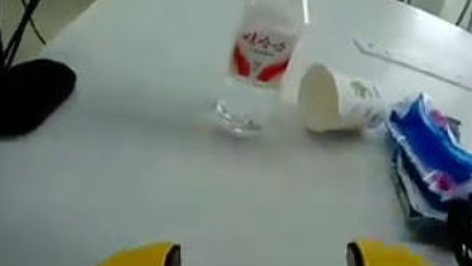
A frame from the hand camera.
Input: In normalised coordinates running from -1 at the left edge to +1 at the right edge, is the paper cup's horizontal coordinate positive or negative?
Output: positive
Input: Relative to the paper cup, is steering to the left a move toward or away from it?
Output: away from
